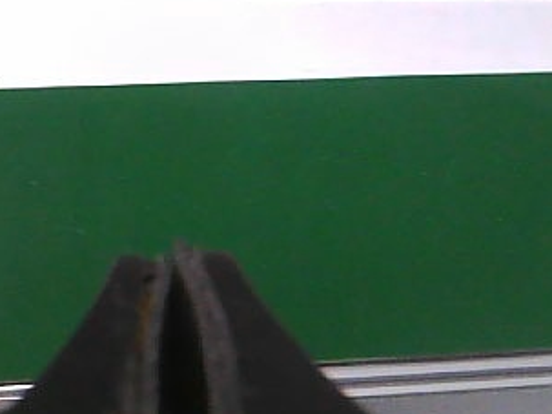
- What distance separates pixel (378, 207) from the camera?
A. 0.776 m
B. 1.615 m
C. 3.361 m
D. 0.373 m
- D
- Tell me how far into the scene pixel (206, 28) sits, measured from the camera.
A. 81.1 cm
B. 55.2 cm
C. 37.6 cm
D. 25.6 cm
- B
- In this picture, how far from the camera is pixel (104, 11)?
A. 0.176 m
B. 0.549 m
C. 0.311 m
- B
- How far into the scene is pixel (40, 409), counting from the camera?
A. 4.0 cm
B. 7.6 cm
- B
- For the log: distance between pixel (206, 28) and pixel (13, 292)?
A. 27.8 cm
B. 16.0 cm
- A
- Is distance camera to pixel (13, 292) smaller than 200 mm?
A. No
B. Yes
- A
